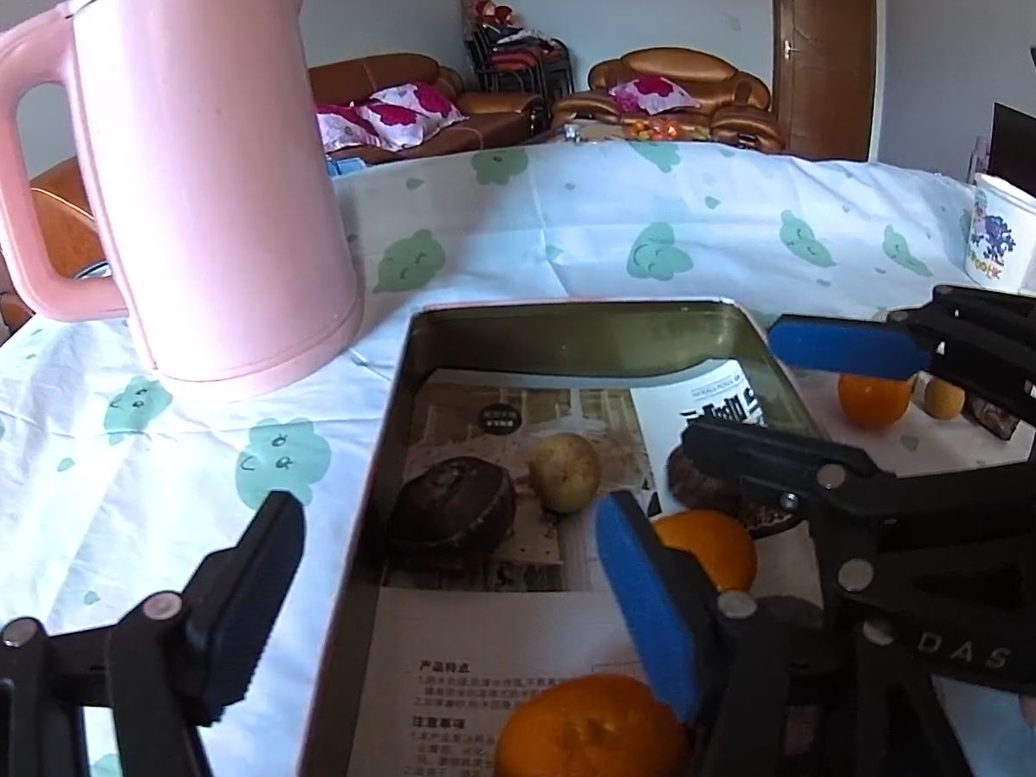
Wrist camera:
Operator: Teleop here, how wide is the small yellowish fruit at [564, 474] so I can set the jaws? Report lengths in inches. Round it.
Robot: Approx. 1 in.
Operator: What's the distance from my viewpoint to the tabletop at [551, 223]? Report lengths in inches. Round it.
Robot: Approx. 14 in.
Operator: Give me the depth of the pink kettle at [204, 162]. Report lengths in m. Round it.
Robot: Approx. 0.21 m.
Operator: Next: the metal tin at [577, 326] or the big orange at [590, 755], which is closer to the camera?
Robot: The big orange.
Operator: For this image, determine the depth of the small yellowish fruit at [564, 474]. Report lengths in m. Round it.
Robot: Approx. 0.18 m.
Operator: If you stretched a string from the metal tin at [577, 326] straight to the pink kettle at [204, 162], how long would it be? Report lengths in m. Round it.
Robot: Approx. 0.18 m.
